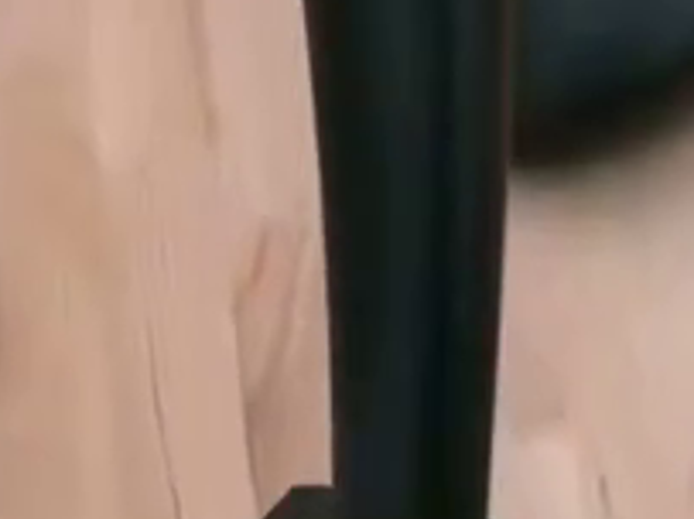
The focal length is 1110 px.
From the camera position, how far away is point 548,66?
28.6 cm

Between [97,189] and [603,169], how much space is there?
6.47 inches

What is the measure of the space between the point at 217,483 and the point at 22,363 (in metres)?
0.085

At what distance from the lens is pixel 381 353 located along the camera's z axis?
2.68 inches

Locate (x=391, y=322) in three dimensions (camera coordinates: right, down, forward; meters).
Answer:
(0.003, 0.004, 0.067)

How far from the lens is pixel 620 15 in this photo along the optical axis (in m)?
0.279

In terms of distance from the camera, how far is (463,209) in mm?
64

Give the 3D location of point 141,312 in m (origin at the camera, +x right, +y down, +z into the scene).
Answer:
(-0.066, 0.017, 0.348)

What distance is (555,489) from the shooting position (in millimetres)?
287

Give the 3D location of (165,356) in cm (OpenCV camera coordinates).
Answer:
(-5.7, 3.0, 34.1)

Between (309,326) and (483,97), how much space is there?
26.5 cm

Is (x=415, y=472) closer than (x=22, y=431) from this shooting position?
Yes

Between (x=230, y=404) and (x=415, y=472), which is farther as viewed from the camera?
(x=230, y=404)

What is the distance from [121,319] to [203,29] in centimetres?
10.1

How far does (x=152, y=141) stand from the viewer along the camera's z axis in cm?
36.6

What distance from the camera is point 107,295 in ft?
1.163

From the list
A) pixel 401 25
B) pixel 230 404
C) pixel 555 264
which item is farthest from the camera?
pixel 230 404

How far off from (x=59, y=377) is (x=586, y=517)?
0.171 m

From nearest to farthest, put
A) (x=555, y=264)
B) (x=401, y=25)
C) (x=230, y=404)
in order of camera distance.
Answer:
(x=401, y=25)
(x=555, y=264)
(x=230, y=404)

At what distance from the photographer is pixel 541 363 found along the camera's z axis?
298mm

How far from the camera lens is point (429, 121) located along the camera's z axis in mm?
62
